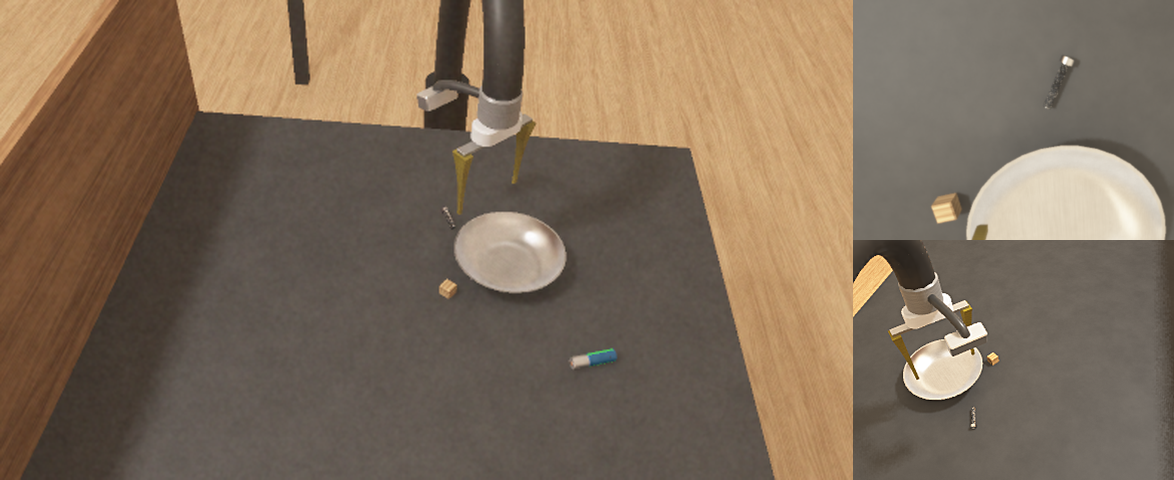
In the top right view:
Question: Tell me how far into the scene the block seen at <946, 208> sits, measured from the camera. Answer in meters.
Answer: about 0.245 m

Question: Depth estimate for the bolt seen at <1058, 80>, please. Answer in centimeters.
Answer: about 21.7 cm

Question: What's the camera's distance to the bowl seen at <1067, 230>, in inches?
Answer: about 10.1 in

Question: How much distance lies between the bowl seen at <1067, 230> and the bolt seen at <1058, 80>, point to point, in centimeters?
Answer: about 15.3 cm

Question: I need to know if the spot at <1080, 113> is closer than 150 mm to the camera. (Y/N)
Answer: N

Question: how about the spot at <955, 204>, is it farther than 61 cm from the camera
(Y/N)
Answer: N

